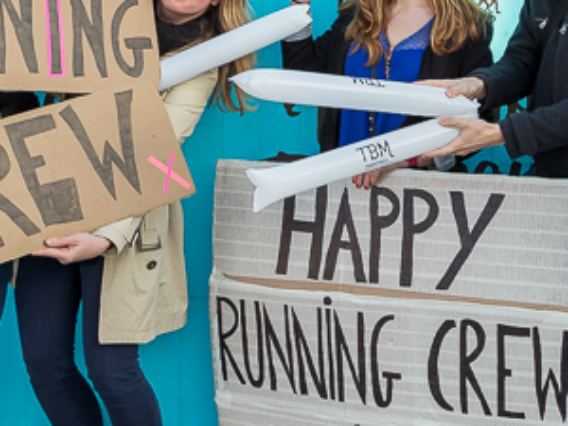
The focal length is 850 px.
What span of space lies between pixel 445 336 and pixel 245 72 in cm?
108

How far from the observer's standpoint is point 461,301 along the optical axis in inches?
109

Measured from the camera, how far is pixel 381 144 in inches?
105

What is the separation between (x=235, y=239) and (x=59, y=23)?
94cm

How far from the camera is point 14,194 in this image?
2800mm

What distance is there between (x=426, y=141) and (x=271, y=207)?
0.66 metres

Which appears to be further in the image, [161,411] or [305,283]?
[161,411]

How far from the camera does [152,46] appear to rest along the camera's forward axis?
2.86 metres

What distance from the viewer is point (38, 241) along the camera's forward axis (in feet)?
9.29

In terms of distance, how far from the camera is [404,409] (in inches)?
114

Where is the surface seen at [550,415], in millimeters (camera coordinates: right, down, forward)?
(851, 646, 2686)

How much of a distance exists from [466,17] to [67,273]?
161cm

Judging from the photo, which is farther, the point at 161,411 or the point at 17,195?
the point at 161,411

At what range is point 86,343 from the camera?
306 cm

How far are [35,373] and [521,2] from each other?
223 centimetres

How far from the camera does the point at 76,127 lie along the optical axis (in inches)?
111

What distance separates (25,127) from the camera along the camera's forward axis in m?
2.78

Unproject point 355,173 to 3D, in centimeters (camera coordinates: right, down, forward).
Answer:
(23, -13, 271)

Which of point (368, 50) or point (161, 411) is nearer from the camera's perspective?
point (368, 50)

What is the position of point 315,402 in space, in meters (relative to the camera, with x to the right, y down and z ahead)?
(0.12, 0.65, 3.04)

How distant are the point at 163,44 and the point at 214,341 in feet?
3.54
